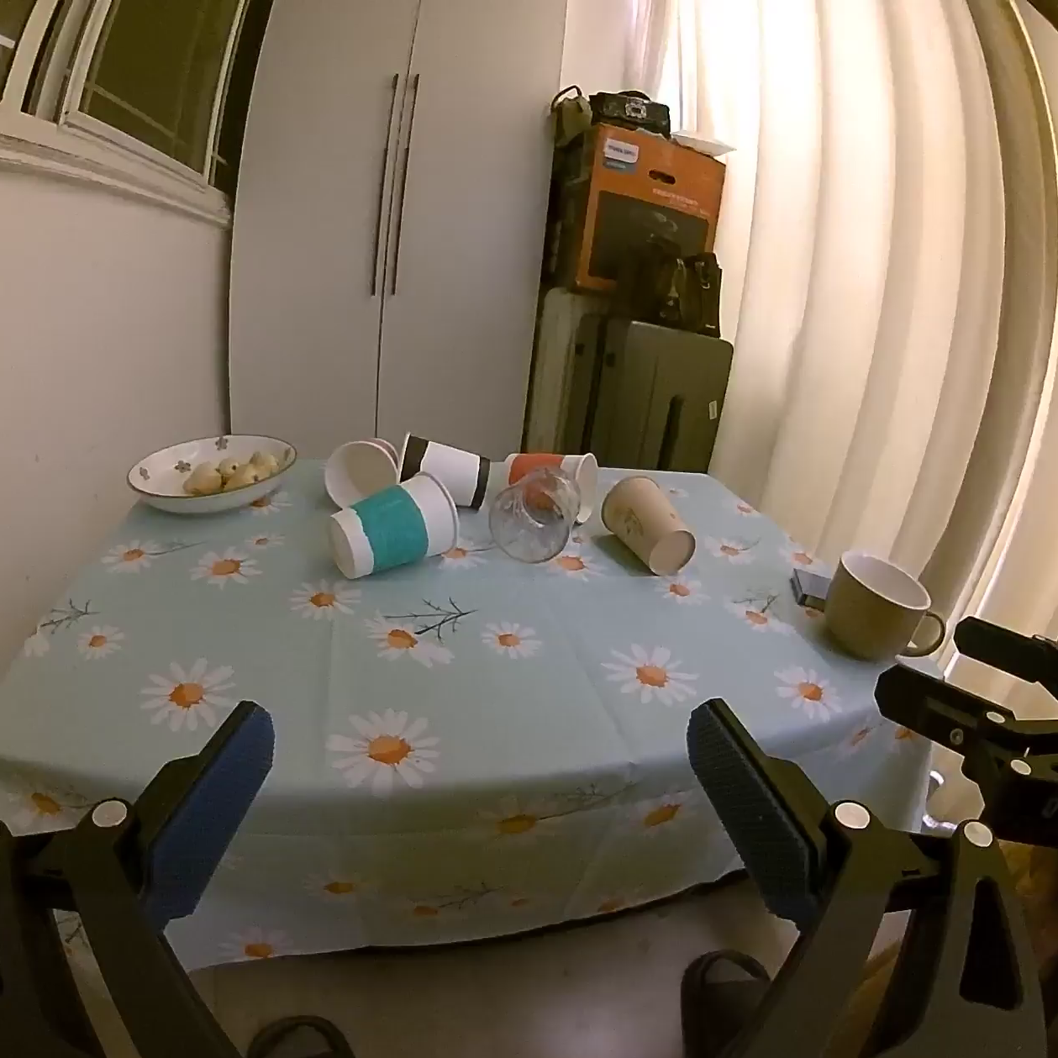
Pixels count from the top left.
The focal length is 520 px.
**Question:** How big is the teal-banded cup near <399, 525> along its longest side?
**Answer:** Roughly 10.5 cm at its longest.

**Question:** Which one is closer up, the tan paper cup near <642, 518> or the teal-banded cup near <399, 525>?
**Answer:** The teal-banded cup, I think.

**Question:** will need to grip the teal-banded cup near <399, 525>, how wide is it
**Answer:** Around 6.1 cm across.

